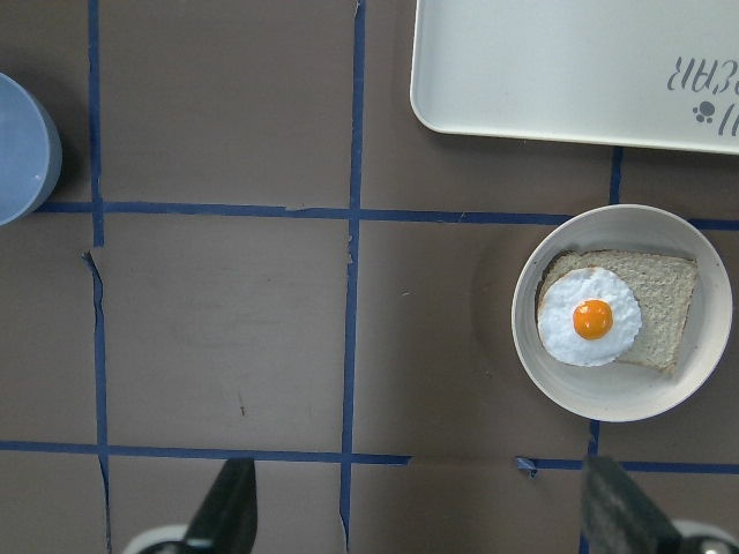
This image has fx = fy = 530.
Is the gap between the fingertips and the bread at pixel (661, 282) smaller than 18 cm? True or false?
False
